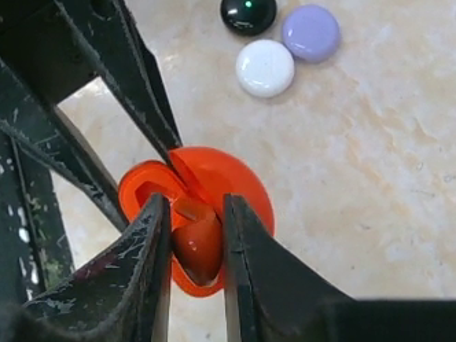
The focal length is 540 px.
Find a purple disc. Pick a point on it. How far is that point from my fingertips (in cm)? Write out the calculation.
Where the fingertips would meet: at (203, 204), depth ≈ 14.9 cm
Purple disc: at (309, 30), depth ≈ 45.1 cm
Forward = object depth - fingertip depth = 45.1 - 14.9 = 30.2 cm
Right of the fingertips ≈ 8.1 cm
Down from the fingertips ≈ -10.4 cm
Total distance = sqrt(forward^2 + right^2 + down^2) = sqrt(30.2^2 + 8.1^2 + (-10.4)^2) = 33.0 cm
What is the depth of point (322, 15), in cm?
45.4
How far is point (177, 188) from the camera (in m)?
0.163
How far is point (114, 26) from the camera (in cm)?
16.8
